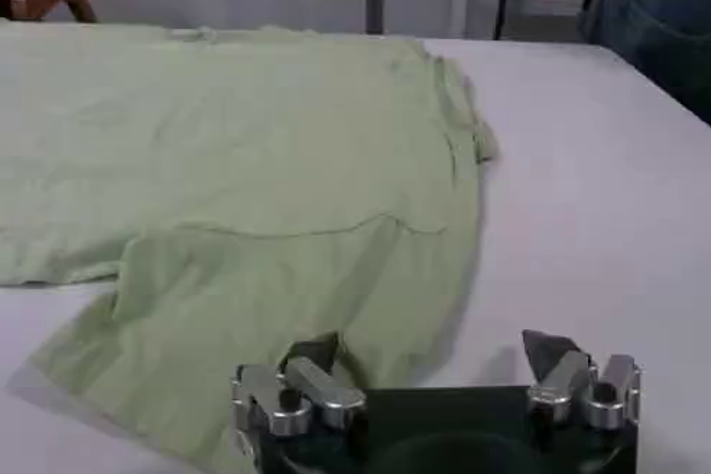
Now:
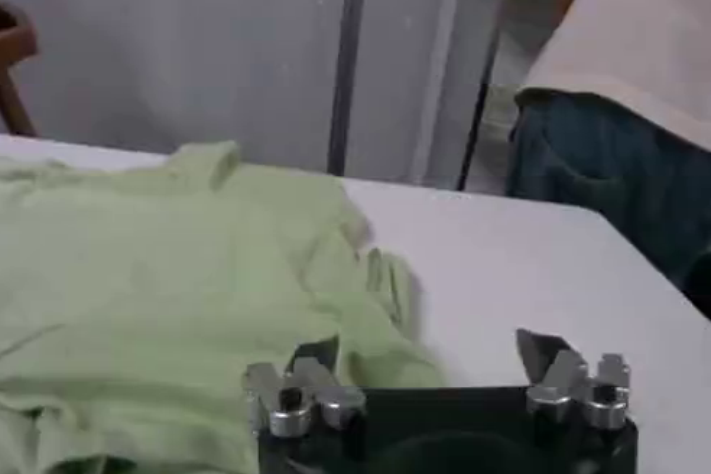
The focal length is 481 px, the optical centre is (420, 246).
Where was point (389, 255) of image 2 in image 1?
[436, 55]
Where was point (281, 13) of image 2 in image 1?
out of view
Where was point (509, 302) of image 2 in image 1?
[528, 83]
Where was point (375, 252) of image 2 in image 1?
[425, 53]
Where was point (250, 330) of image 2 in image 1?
[347, 96]
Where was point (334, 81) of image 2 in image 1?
out of view
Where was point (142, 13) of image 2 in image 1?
out of view
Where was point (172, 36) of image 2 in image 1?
out of view
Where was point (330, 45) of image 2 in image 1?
out of view
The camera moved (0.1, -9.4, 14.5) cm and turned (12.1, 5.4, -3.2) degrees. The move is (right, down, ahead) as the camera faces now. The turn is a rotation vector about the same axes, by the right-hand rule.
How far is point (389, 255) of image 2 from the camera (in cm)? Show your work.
In image 1: (436, 55)
Lens distortion: small
Without the rotation = (436, 55) rotated by (-12.1, -5.4, 3.2) degrees = (398, 165)
Shift in y = 165 - 255 = -90 px
Pixels from centre = 165 - 246 = -81 px
Depth = (focal length × move down - pixels from centre × move ahead) / shift = (481 × (-9.4) - (-81) × 14.5) / (-90) = (-4521.4 - (-1174.5)) / (-90) = -3346.9 / (-90) = 37.2 cm
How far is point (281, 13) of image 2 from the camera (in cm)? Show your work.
In image 1: out of view, so can't triangulate
Estimated depth ≈ 152.6 cm
